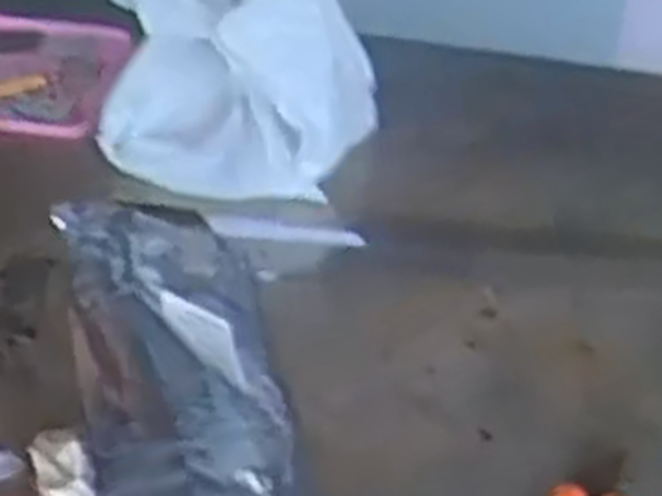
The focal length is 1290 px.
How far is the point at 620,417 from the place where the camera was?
942 millimetres

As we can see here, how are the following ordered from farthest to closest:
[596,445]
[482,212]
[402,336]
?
[482,212]
[402,336]
[596,445]

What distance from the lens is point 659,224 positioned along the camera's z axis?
115.6 cm

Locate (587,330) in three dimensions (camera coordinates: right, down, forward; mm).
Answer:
(197, 64, 1035)

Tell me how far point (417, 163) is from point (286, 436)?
0.534m

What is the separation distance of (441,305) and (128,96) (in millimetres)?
348

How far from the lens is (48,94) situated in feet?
4.110

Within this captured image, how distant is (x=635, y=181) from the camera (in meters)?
1.179

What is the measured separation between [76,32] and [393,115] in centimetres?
35.2

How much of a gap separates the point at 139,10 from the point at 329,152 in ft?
0.715

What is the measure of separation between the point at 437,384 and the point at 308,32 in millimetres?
345

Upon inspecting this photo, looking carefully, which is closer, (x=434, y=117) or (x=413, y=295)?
(x=413, y=295)

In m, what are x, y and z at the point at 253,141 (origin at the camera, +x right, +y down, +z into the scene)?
(-0.069, -0.095, 1.144)

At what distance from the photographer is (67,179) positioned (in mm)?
1098

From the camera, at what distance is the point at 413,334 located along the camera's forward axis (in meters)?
1.021

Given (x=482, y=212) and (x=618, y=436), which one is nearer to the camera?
(x=618, y=436)

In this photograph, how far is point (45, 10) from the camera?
1.394 m

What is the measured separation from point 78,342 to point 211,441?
119mm

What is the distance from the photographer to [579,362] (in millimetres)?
1004

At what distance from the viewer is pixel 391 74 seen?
1371 mm

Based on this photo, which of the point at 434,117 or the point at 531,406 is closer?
the point at 531,406

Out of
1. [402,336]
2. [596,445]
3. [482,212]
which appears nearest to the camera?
[596,445]

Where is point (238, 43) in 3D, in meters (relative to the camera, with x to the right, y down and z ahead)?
(-0.082, -0.182, 1.136)
